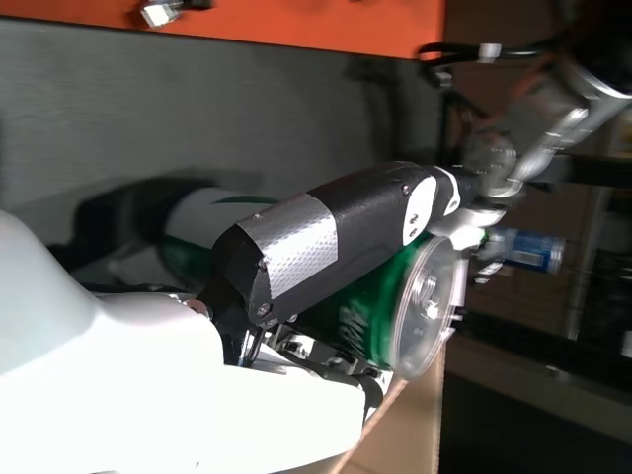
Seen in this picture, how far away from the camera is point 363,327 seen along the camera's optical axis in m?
0.126

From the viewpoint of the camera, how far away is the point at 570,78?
257mm

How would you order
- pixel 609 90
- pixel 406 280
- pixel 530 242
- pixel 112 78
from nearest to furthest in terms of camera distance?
pixel 406 280 → pixel 112 78 → pixel 609 90 → pixel 530 242

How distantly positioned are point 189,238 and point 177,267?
19 mm

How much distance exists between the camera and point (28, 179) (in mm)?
146

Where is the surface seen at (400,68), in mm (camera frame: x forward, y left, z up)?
(355, -75, 157)

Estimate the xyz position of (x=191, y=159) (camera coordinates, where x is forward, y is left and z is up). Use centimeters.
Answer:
(20.1, 6.6, 4.2)

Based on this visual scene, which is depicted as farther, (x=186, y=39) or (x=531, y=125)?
(x=531, y=125)

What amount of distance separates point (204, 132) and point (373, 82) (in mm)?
178

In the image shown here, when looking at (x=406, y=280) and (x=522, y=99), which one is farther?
(x=522, y=99)

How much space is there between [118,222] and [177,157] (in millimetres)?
43

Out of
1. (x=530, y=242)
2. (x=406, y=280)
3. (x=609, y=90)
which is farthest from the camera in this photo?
(x=530, y=242)

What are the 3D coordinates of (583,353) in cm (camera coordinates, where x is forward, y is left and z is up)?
(59.4, -40.7, -17.5)

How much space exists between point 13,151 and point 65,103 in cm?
2.7

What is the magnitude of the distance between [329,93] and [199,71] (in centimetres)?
11.1

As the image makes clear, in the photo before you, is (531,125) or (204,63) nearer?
(204,63)

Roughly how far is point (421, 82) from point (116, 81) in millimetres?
316

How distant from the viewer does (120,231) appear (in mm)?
179

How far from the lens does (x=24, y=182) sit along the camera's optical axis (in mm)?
145

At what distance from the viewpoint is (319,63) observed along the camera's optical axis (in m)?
0.266

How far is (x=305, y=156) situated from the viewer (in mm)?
274

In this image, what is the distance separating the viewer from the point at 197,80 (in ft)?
0.638

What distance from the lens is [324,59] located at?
0.881 ft
